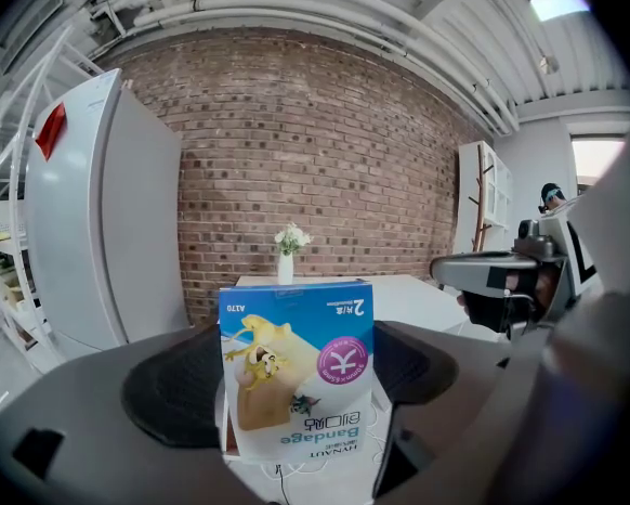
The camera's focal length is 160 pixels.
distance between the bandage box at pixel (298, 370) and the surface at (354, 145) = 44.5 inches
the surface at (270, 290) camera range = 3.0 inches
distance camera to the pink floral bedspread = No pink floral bedspread in view
